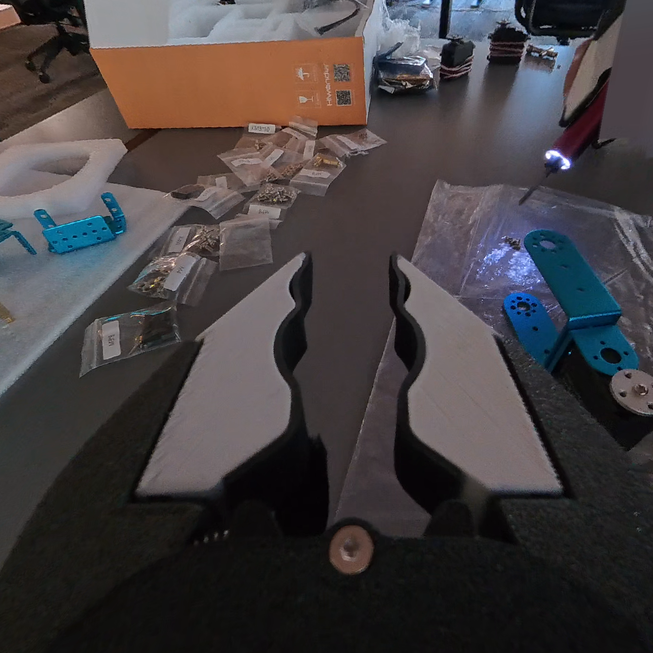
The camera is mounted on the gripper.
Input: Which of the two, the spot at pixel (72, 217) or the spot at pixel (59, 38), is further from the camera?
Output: The spot at pixel (59, 38).
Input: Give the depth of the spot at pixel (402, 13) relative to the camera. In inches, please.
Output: 126.5in.
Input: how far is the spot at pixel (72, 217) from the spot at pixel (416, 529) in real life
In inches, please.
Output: 14.4in.
